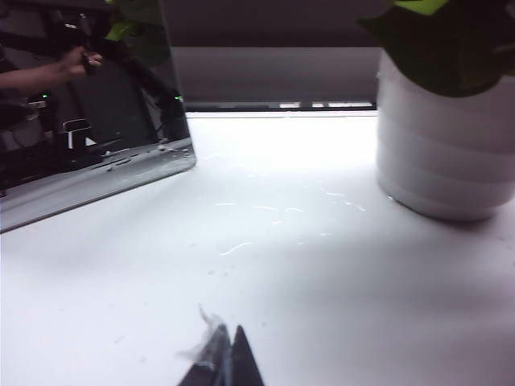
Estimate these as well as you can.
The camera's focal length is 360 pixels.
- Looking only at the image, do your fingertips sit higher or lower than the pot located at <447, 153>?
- Lower.
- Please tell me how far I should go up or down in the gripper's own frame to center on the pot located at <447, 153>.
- Down: 2.5 centimeters.
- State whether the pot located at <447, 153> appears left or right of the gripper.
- Right.
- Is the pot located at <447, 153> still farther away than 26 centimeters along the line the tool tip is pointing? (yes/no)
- No.
